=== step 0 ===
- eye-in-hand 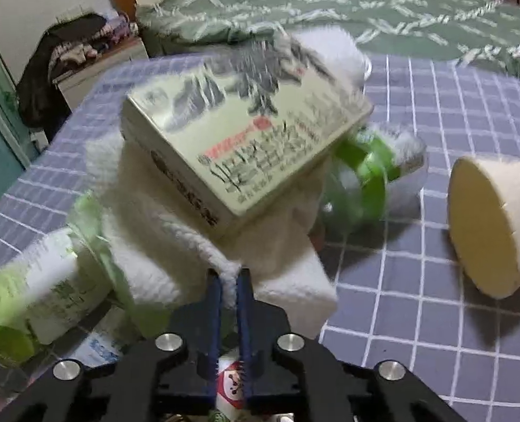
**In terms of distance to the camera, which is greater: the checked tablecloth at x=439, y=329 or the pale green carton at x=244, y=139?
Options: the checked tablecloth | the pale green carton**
the checked tablecloth

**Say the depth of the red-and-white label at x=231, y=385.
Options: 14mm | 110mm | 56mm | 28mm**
110mm

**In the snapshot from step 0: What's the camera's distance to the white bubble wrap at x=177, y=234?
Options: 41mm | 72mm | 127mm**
127mm

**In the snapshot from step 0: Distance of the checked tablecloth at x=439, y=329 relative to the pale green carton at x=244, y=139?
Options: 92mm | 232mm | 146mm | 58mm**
146mm

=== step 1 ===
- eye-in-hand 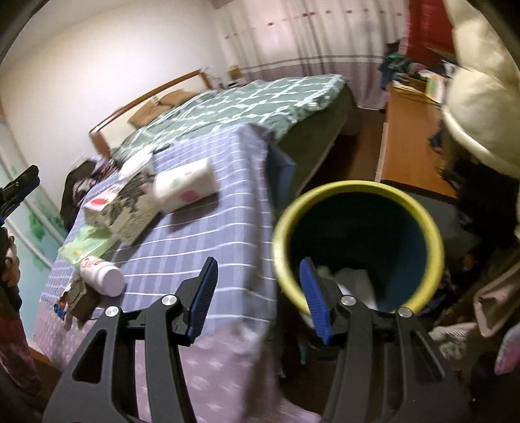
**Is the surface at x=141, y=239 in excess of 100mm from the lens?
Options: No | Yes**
Yes

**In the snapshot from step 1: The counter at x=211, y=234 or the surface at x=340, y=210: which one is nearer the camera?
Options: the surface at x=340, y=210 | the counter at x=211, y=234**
the counter at x=211, y=234

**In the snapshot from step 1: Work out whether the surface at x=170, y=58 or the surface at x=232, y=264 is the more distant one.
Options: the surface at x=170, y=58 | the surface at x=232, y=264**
the surface at x=170, y=58

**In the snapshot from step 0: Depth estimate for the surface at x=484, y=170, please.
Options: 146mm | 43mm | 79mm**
146mm

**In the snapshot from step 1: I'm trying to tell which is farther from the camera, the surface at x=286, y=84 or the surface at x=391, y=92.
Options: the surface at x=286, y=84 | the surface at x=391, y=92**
the surface at x=286, y=84

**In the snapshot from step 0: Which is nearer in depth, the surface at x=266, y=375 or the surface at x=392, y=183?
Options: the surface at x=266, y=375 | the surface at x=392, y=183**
the surface at x=266, y=375

